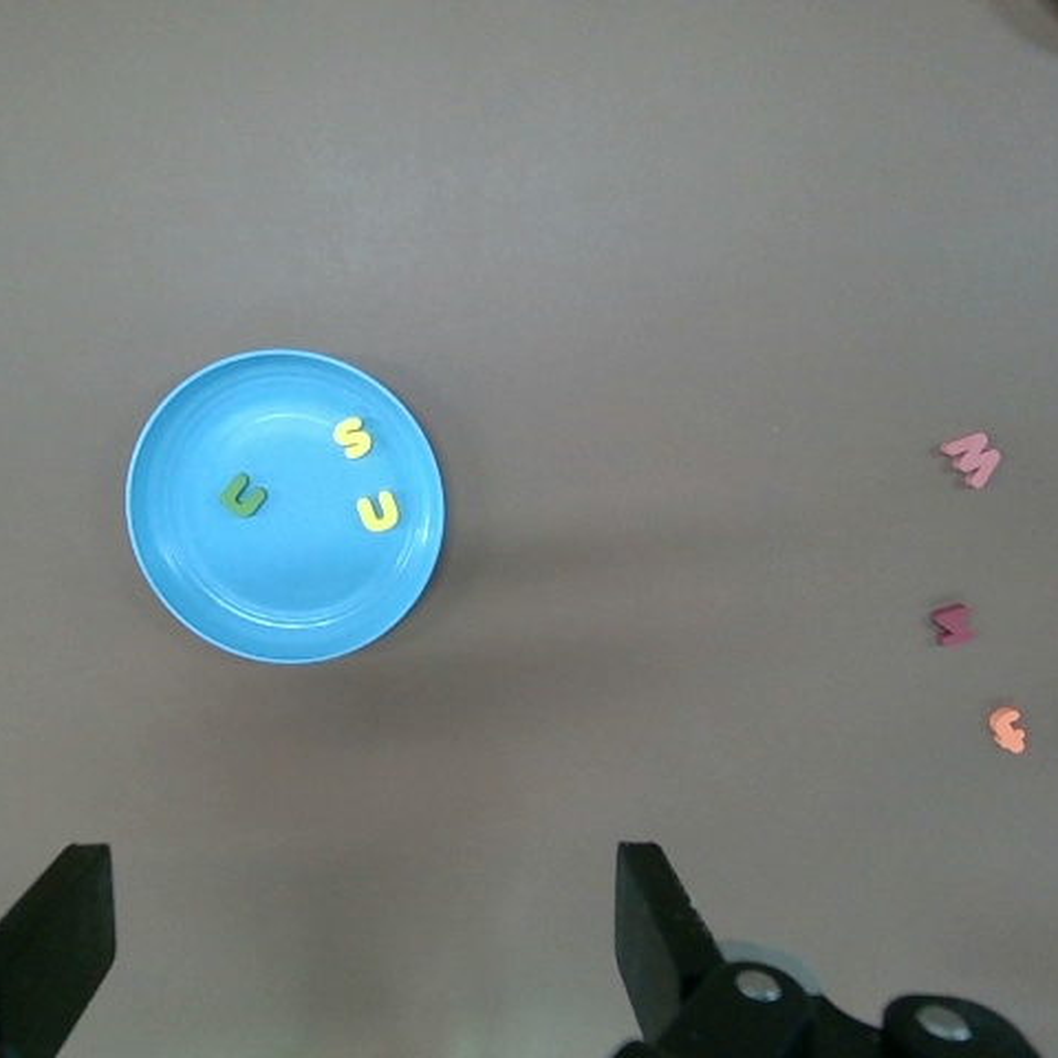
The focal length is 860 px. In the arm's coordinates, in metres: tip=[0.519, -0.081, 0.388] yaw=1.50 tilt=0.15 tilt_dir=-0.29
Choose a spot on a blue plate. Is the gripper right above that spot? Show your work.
Blue plate: pixel (296, 596)
Going straight down, the gripper lands at: (424, 495)
Error right in the picture ≈ -0.085 m
Error up in the picture ≈ -0.066 m
Picture right, in the arm's axes = (cos(yaw), sin(yaw)) = (cos(1.50), sin(1.50)) = (0.071, 0.997)
Picture up, in the arm's axes = (-sin(yaw), cos(yaw)) = (-0.997, 0.071)
Move = error right × picture right + error up × picture up = -0.085 × (0.071, 0.997) + (-0.066) × (-0.997, 0.071) = (0.060, -0.089) m
Goal = tip + move = (0.519, -0.081) + (0.060, -0.089) = (0.579, -0.170) m
Length of the move = √(0.060² + (-0.089)²) = 0.107 m
Lined up (within 0.02 m)? 0.107 ≥ 0.02, so no
